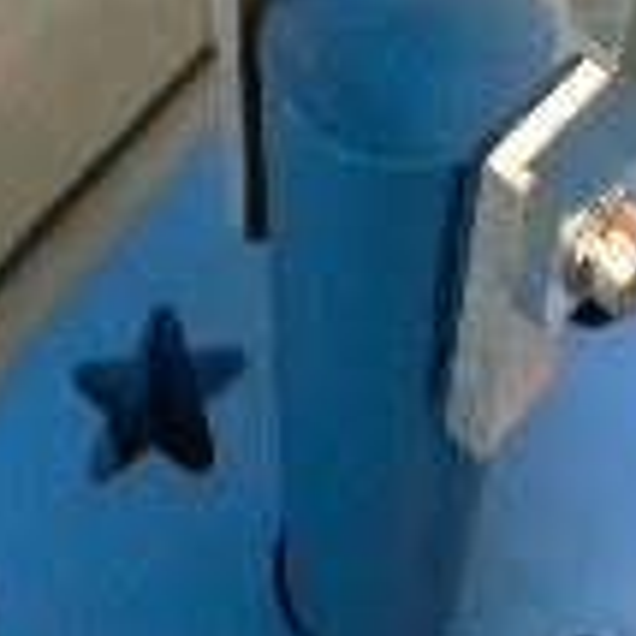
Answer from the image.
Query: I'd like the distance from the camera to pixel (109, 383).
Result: It's 24.7 cm away.
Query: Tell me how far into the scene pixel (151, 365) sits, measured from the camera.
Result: Approximately 25.3 cm.
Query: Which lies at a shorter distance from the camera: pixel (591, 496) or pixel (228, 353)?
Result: The nearer one is pixel (591, 496).
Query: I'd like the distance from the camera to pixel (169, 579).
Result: 20.6 cm.
